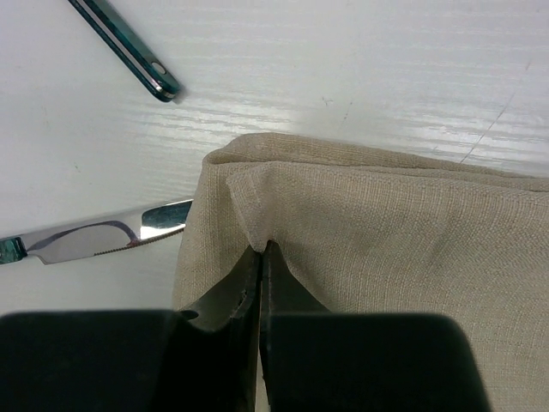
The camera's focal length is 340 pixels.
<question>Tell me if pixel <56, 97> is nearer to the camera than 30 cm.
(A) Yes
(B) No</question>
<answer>(A)</answer>
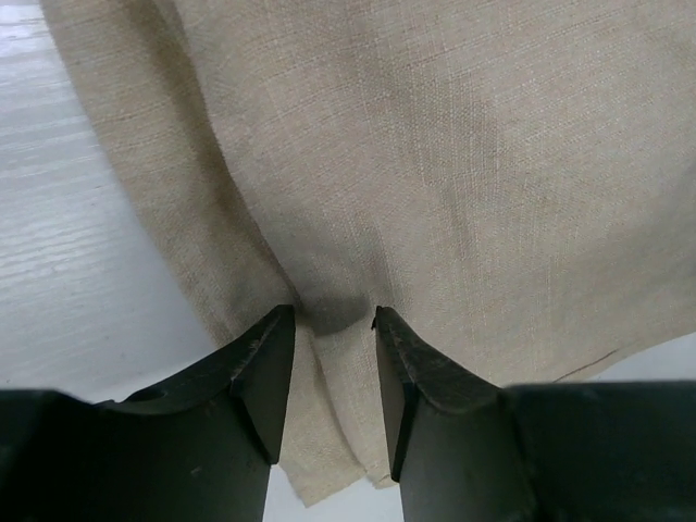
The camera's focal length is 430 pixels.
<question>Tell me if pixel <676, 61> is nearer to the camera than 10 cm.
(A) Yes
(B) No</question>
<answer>(B)</answer>
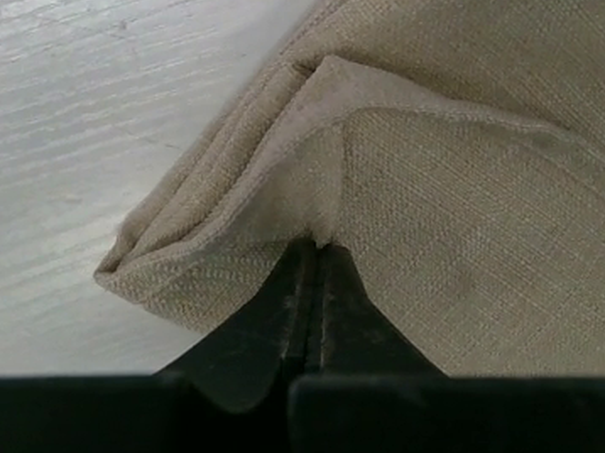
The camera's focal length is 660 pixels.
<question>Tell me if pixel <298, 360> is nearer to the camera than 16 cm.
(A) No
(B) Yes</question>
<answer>(B)</answer>
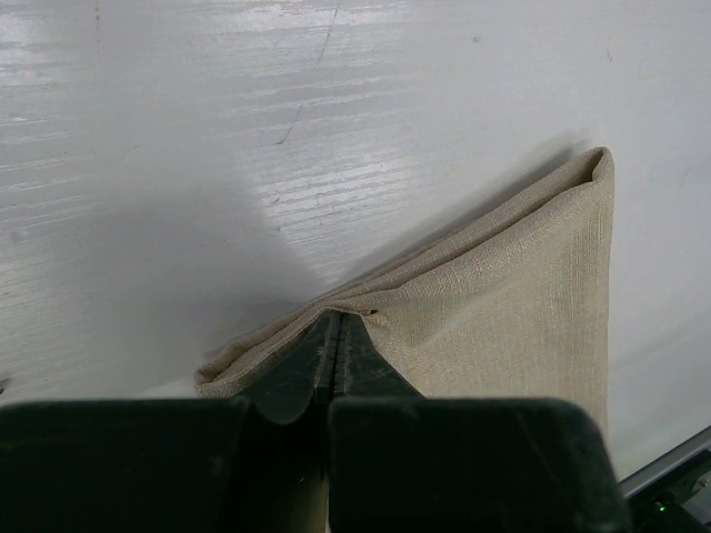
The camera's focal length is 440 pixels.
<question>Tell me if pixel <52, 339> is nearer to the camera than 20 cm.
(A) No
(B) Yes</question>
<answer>(B)</answer>
